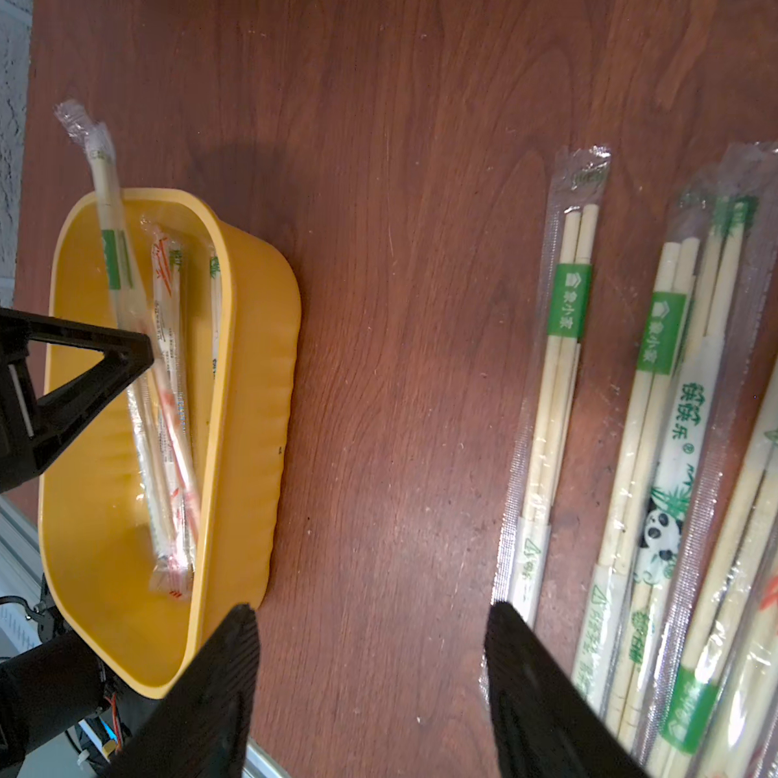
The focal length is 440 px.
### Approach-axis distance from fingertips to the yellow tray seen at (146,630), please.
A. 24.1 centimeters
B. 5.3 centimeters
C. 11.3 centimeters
C

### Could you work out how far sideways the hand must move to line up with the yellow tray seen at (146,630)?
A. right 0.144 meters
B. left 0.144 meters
B

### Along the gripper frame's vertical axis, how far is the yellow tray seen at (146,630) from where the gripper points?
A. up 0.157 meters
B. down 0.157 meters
B

